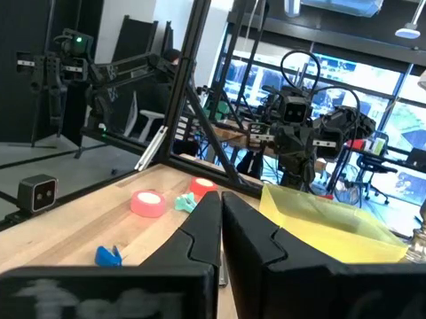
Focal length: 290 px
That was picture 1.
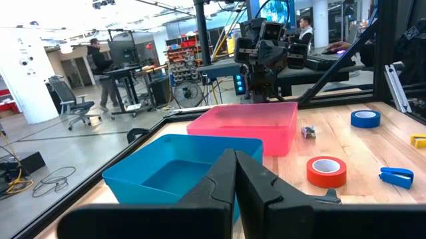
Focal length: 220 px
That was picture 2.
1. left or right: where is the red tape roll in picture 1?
left
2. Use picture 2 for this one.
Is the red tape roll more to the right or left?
right
